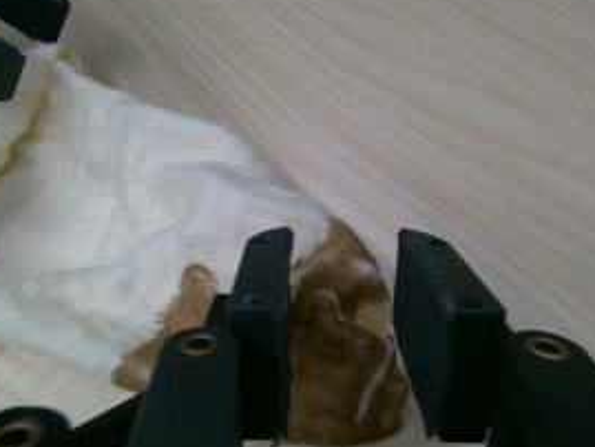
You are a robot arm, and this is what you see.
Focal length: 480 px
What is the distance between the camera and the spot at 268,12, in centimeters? 22.7 centimeters
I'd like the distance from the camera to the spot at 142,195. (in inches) 5.7 inches
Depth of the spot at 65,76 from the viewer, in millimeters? 177 millimeters
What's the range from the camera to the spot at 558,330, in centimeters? 13.5 centimeters
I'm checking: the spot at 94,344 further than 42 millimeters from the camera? yep
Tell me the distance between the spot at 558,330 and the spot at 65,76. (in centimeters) 18.6 centimeters
